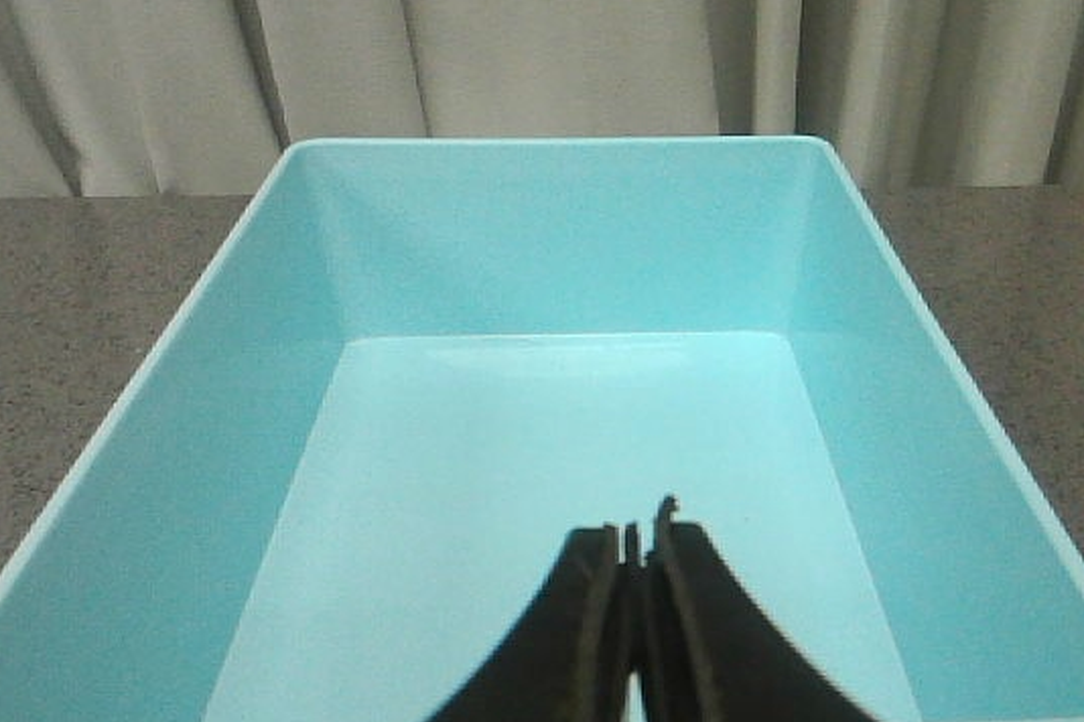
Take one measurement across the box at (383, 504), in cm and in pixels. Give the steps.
Real size ≈ 23.9 cm
Endpoints: (31, 532), (1015, 455)
Size in pixels = √((1015 − 31)² + (532 − 455)²) = 987 px
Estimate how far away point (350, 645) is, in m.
0.330
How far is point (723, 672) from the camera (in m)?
0.084
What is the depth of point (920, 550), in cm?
30.6
